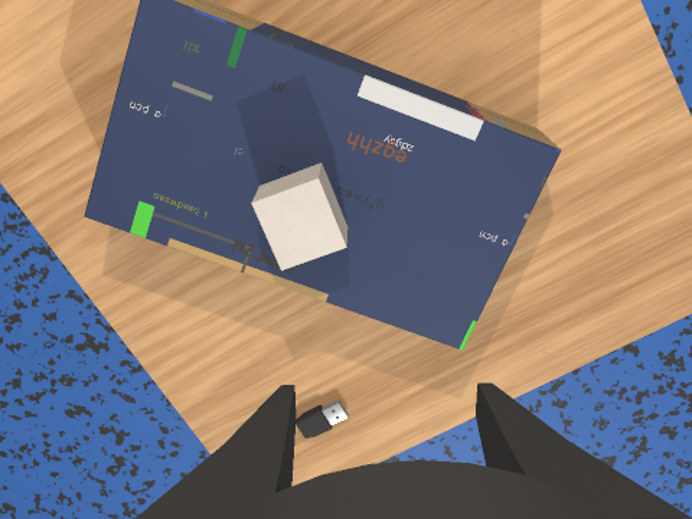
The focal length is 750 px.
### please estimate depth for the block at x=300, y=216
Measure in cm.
I'd say 33 cm.

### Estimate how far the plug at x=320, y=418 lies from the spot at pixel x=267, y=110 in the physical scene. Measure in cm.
20 cm or so.

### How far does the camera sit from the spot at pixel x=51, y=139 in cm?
The spot at pixel x=51, y=139 sits about 41 cm away.

